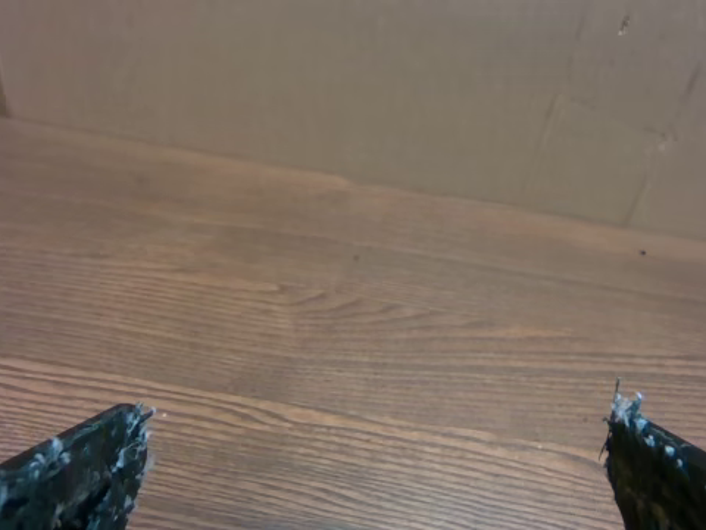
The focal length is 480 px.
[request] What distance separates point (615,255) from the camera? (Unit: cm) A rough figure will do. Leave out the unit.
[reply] 52
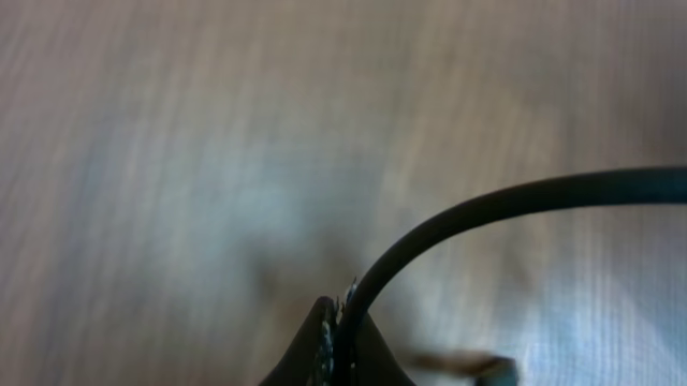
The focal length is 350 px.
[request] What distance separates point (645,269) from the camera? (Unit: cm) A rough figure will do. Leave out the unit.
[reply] 15
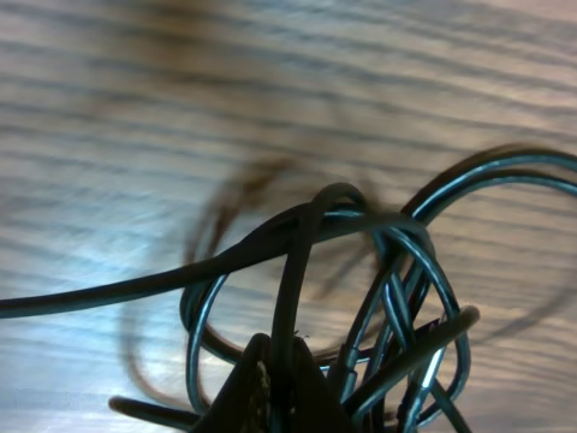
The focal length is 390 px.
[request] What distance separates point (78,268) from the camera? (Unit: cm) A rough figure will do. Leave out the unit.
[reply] 13
